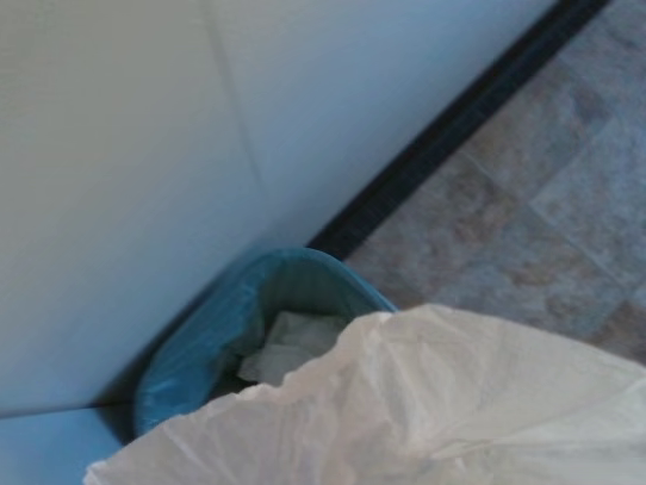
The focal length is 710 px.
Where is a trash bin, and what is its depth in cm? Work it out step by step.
Pixel: (194, 356)
Edge pixels: (144, 373), (352, 270)
Span in the image = sqrt((352 - 144)^2 + (373 - 270)^2) = 232 px
True span: about 22.6 cm
Depth = focal length * true span / span in the image = 710 * 22.6 / 232 = 69.2 cm
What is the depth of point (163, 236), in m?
0.52
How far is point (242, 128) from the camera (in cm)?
47.6
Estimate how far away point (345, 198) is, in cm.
94.1
